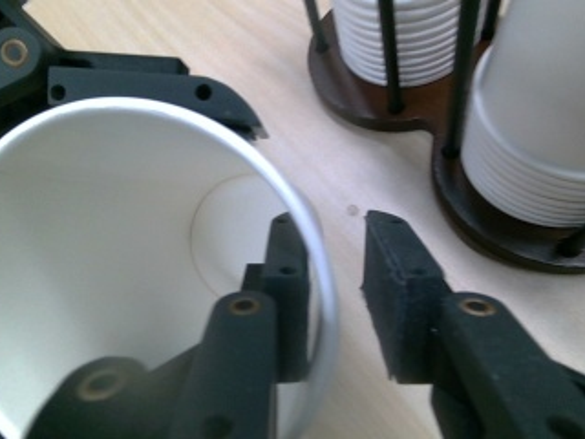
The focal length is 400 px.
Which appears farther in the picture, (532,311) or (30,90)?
(532,311)

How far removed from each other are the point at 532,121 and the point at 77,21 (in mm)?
355

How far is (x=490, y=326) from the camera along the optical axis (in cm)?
6.3

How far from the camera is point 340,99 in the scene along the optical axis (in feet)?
0.713

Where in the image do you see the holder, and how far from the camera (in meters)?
(501, 227), 0.168 meters

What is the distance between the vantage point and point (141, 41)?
0.299 m

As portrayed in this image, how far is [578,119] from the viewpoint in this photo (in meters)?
0.110

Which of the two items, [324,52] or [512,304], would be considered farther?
[324,52]

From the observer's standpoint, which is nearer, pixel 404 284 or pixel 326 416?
pixel 404 284

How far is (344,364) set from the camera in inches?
6.87

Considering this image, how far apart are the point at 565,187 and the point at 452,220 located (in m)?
0.057

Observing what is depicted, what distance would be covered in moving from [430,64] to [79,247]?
0.570 ft

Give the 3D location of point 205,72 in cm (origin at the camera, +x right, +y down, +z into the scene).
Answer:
(-5.8, -9.9, 26.8)

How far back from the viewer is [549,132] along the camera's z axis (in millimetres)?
120

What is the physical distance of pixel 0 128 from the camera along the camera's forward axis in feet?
0.270

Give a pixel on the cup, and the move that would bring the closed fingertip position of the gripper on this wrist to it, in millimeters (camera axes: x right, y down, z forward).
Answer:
(99, 266), offset (-68, 5, 5)

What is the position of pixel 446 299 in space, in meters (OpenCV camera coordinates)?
(0.028, 0.015, 0.072)

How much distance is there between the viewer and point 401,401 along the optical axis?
163mm

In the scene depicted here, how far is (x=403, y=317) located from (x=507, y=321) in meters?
0.018
